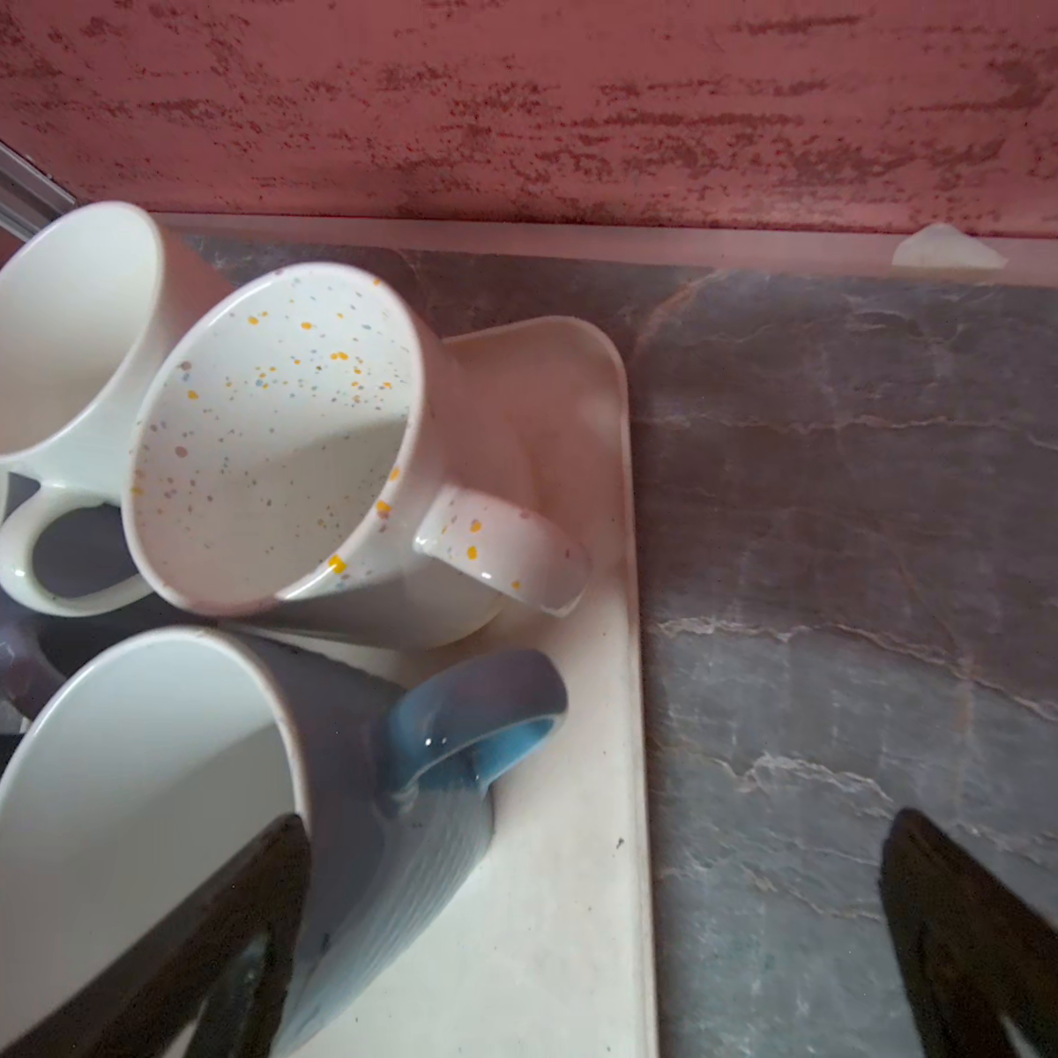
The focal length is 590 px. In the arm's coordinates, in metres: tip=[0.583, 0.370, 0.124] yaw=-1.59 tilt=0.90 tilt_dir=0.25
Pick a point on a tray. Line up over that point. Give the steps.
Tray: at (524, 975)
Where the gripper would land: (681, 814)
Offset right in the picture ≈ -0.050 m
Offset up in the picture ≈ -0.041 m
Picture right, in the arm's axes = (cos(yaw), sin(yaw)) = (cos(-1.59), sin(-1.59)) = (-0.019, -1.000)
Picture up, in the arm's axes = (-sin(yaw), cos(yaw)) = (1.000, -0.019)
Move = offset right * picture right + offset up * picture up = -0.050 * (-0.019, -1.000) + (-0.041) * (1.000, -0.019) = (-0.040, 0.051) m
Goal = tip + move = (0.583, 0.370) + (-0.040, 0.051) = (0.543, 0.421) m
Length of the move = sqrt((-0.040)^2 + 0.051^2) = 0.065 m
Lined up already (within 0.02 m)? 0.065 >= 0.02, so no
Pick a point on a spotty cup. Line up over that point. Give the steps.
Spotty cup: at (330, 383)
Where the gripper would land: (681, 814)
Offset right in the picture ≈ -0.089 m
Offset up in the picture ≈ 0.116 m
Picture right, in the arm's axes = (cos(yaw), sin(yaw)) = (cos(-1.59), sin(-1.59)) = (-0.019, -1.000)
Picture up, in the arm's axes = (-sin(yaw), cos(yaw)) = (1.000, -0.019)
Move = offset right * picture right + offset up * picture up = -0.089 * (-0.019, -1.000) + 0.116 * (1.000, -0.019) = (0.118, 0.087) m
Goal = tip + move = (0.583, 0.370) + (0.118, 0.087) = (0.701, 0.457) m
Length of the move = sqrt(0.118^2 + 0.087^2) = 0.147 m
Lined up already (within 0.02 m)? 0.147 >= 0.02, so no
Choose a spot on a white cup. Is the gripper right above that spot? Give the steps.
White cup: at (95, 299)
Where the gripper would land: (681, 814)
Offset right in the picture ≈ -0.161 m
Offset up in the picture ≈ 0.143 m
Picture right, in the arm's axes = (cos(yaw), sin(yaw)) = (cos(-1.59), sin(-1.59)) = (-0.019, -1.000)
Picture up, in the arm's axes = (-sin(yaw), cos(yaw)) = (1.000, -0.019)
Move = offset right * picture right + offset up * picture up = -0.161 * (-0.019, -1.000) + 0.143 * (1.000, -0.019) = (0.146, 0.158) m
Goal = tip + move = (0.583, 0.370) + (0.146, 0.158) = (0.729, 0.528) m
Length of the move = sqrt(0.146^2 + 0.158^2) = 0.215 m
Lined up (within 0.02 m)? 0.215 >= 0.02, so no
